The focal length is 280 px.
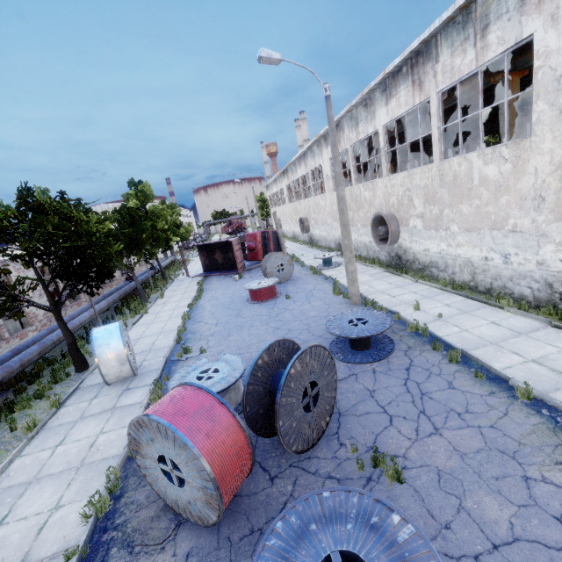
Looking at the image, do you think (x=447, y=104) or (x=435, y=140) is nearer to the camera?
(x=435, y=140)

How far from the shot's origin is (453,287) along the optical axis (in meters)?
12.0

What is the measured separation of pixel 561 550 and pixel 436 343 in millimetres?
4898

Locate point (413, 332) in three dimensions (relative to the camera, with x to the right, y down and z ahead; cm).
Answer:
(442, 172, 940)

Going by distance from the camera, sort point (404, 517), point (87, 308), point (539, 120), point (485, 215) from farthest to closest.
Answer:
point (87, 308) > point (485, 215) > point (539, 120) > point (404, 517)

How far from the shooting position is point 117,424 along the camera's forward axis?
7.67m

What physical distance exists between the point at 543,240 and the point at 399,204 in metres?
7.44

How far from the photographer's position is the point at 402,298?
1245 cm

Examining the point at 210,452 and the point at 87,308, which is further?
the point at 87,308

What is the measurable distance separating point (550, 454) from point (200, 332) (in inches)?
465

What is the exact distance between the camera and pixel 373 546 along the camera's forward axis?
3.20m

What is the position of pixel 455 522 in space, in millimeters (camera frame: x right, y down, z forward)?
(2496, 3451, 4023)

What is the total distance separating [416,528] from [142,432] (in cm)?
407

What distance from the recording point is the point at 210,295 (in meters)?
19.6

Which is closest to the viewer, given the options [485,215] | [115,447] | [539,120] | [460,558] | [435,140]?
[460,558]

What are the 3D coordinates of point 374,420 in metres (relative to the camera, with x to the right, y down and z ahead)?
(2.03, 3.02, 6.10)

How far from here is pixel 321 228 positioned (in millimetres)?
28938

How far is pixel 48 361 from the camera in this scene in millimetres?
12625

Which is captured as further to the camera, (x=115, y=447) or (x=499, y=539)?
(x=115, y=447)

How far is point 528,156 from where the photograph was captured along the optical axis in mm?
8469

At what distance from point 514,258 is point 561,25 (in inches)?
247

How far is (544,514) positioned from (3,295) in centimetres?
1478

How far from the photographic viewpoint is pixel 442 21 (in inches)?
384
